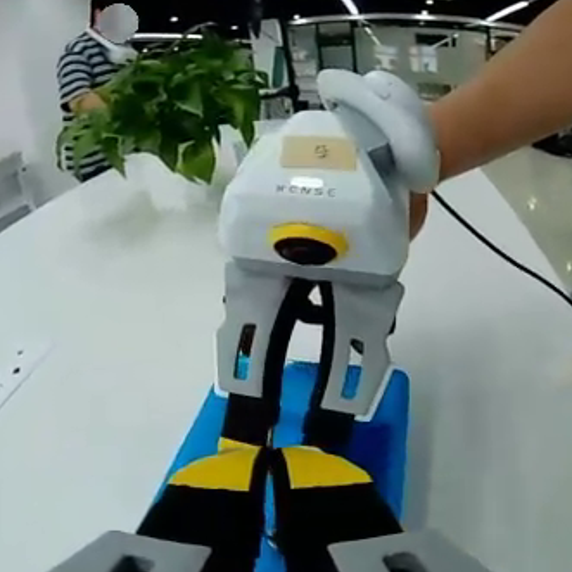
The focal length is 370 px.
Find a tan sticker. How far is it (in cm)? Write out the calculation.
Pixel: (303, 151)
Endpoints: (282, 151), (357, 154)
Size in the image = sqrt((357 - 282)^2 + (154 - 151)^2) = 75 px
True size ≈ 2.5 cm
Depth = focal length * true size / size in the image = 370 * 2.5 / 75 = 12.3 cm
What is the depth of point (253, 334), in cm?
17.3
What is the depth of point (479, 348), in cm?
28.5
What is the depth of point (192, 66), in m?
0.552
